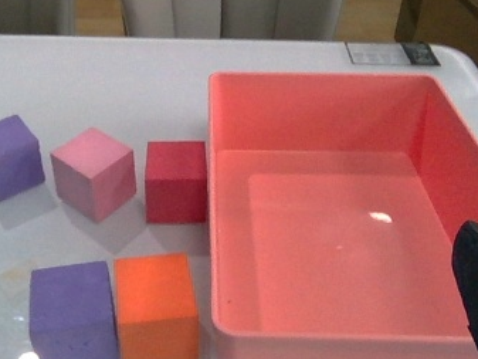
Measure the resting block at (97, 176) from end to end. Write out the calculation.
Real span ~ 8.5 cm
Endpoints: (70, 140), (119, 206)
Span in pixels = sqrt((119 - 70)**2 + (206 - 140)**2) = 82 px
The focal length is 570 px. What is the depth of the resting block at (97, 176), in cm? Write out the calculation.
Depth = focal length * real span / span in pixels = 570 * 8.5 / 82 = 59.1 cm
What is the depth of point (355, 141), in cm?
65.7
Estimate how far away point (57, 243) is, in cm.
55.9
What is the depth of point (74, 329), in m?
0.409
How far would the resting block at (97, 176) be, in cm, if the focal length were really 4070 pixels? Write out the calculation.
Depth = focal length * real span / span in pixels = 4070 * 8.5 / 82 = 421.9 cm
